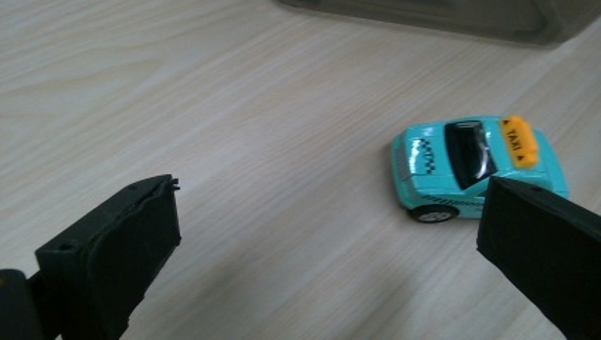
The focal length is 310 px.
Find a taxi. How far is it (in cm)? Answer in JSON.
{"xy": [471, 166], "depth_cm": 11.3}
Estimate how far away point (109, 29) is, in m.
0.169
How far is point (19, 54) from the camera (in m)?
0.155
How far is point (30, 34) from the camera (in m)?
0.162
